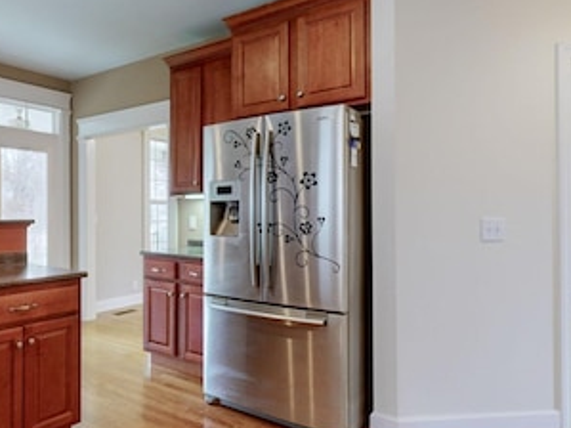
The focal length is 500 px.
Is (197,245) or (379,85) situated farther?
(197,245)

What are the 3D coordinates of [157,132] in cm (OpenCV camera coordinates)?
(-165, -104, 614)

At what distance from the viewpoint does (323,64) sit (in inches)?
112

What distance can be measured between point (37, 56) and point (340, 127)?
9.90ft

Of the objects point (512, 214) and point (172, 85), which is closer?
point (512, 214)

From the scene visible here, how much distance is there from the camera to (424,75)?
106 inches

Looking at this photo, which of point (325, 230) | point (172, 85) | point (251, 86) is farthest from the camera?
point (172, 85)

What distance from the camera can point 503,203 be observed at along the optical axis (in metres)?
2.80

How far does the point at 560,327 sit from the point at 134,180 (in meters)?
4.53

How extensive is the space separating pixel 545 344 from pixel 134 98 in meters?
3.54

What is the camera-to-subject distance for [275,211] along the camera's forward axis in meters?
2.69

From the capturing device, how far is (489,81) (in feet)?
9.10

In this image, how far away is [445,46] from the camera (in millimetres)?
2716

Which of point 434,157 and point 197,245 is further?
point 197,245

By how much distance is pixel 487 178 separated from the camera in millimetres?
2773

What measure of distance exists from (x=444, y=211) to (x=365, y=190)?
391 millimetres

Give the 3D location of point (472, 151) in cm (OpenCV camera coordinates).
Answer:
(90, -31, 275)

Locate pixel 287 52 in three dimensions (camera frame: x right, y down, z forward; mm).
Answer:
(-12, -935, 2937)

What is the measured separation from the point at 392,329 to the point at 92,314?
3581 millimetres

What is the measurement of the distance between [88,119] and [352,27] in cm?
299

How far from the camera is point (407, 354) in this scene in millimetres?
2652

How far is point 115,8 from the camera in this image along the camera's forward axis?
10.6 feet

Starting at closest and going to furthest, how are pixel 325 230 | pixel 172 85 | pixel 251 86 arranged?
pixel 325 230 < pixel 251 86 < pixel 172 85
